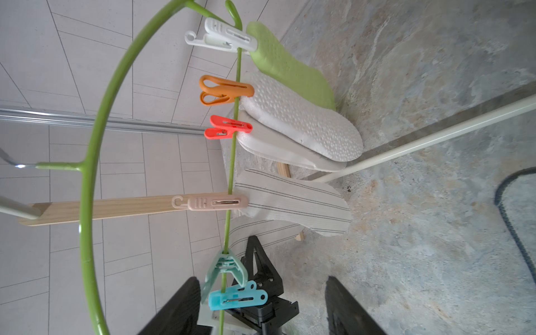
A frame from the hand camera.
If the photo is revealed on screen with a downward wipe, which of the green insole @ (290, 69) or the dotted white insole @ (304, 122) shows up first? The green insole.
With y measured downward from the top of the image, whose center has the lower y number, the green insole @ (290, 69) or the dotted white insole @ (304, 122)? The green insole.
